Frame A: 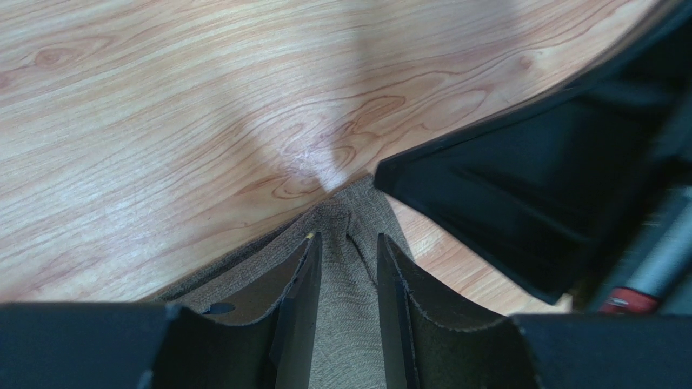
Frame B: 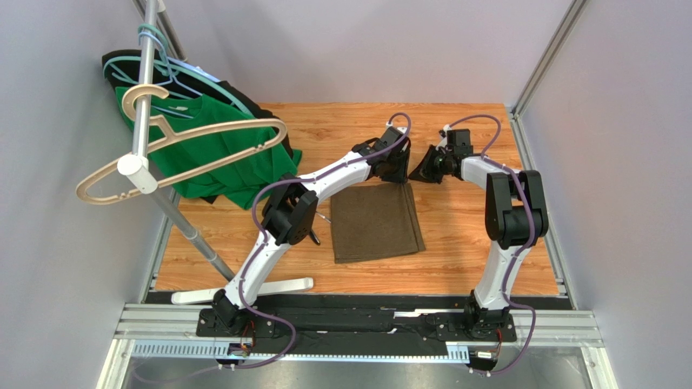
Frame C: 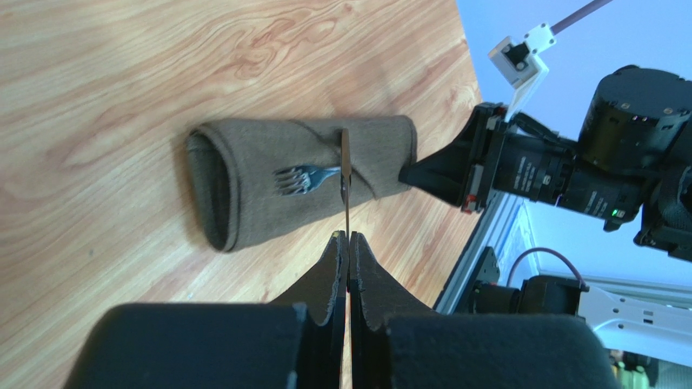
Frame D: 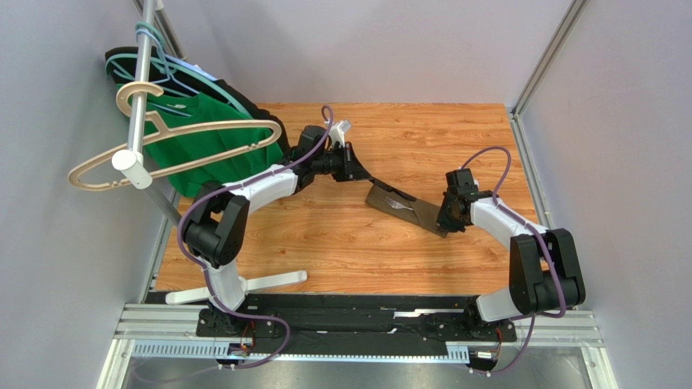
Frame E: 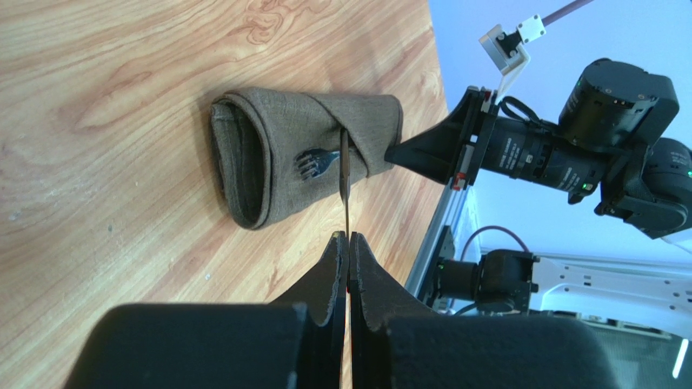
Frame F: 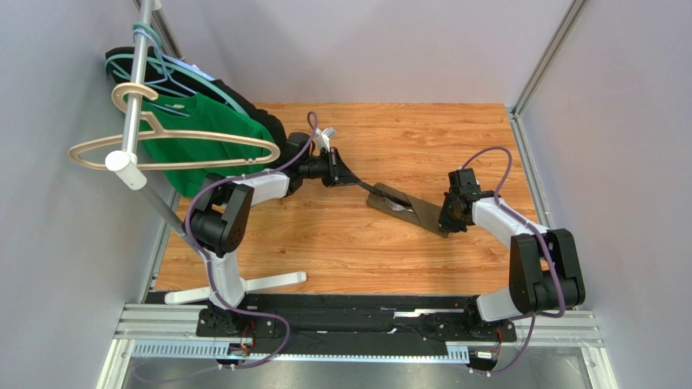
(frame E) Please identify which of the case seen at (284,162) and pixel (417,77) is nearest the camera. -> case seen at (284,162)
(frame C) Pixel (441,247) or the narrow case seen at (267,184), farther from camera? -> pixel (441,247)
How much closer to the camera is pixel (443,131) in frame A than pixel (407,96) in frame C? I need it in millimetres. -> 240
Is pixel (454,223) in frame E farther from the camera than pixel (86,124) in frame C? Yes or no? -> yes
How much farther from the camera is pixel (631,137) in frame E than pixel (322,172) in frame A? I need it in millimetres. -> 111
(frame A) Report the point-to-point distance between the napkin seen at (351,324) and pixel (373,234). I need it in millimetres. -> 54
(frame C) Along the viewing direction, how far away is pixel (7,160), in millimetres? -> 170
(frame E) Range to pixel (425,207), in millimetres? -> 559
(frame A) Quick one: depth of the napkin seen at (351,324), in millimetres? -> 201
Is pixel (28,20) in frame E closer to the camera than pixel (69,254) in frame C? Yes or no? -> yes
